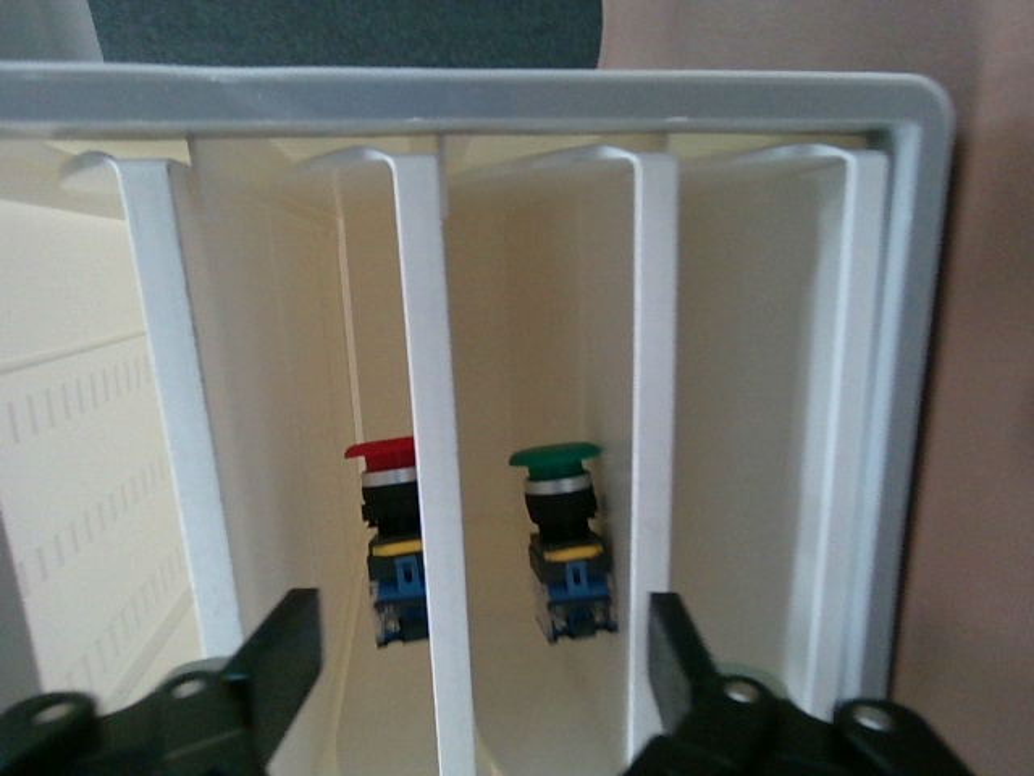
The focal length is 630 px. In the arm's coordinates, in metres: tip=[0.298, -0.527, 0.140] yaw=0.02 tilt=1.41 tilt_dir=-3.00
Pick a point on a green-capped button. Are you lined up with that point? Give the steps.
Green-capped button: at (551, 461)
Going straight down, the gripper lands at: (964, 577)
Offset right in the picture ≈ -0.088 m
Offset up in the picture ≈ 0.017 m
Picture right, in the arm's axes = (cos(yaw), sin(yaw)) = (cos(0.02), sin(0.02)) = (1.000, 0.020)
Picture up, in the arm's axes = (-sin(yaw), cos(yaw)) = (-0.020, 1.000)
Move = offset right * picture right + offset up * picture up = -0.088 * (1.000, 0.020) + 0.017 * (-0.020, 1.000) = (-0.088, 0.015) m
New position = tip + move = (0.298, -0.527) + (-0.088, 0.015) = (0.210, -0.512) m
Distance to move = sqrt((-0.088)^2 + 0.015^2) = 0.089 m
Lined up (within 0.02 m)? 0.089 >= 0.02, so no
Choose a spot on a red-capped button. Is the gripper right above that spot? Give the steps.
Red-capped button: at (385, 453)
Going straight down, the gripper lands at: (964, 577)
Offset right in the picture ≈ -0.090 m
Offset up in the picture ≈ 0.024 m
Picture right, in the arm's axes = (cos(yaw), sin(yaw)) = (cos(0.02), sin(0.02)) = (1.000, 0.020)
Picture up, in the arm's axes = (-sin(yaw), cos(yaw)) = (-0.020, 1.000)
Move = offset right * picture right + offset up * picture up = -0.090 * (1.000, 0.020) + 0.024 * (-0.020, 1.000) = (-0.090, 0.022) m
New position = tip + move = (0.298, -0.527) + (-0.090, 0.022) = (0.208, -0.505) m
Distance to move = sqrt((-0.090)^2 + 0.022^2) = 0.093 m
Lined up (within 0.02 m)? 0.093 >= 0.02, so no
